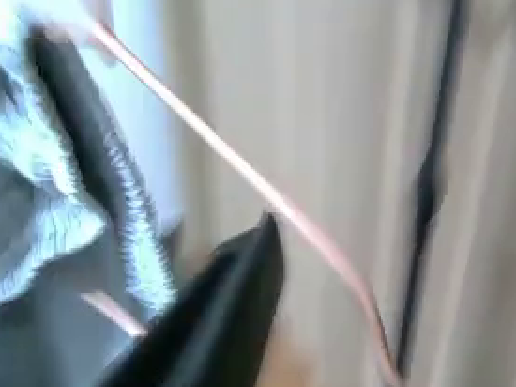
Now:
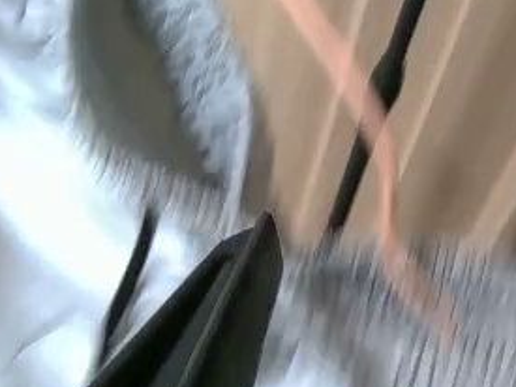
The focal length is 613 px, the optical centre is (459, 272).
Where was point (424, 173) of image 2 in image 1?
[484, 270]
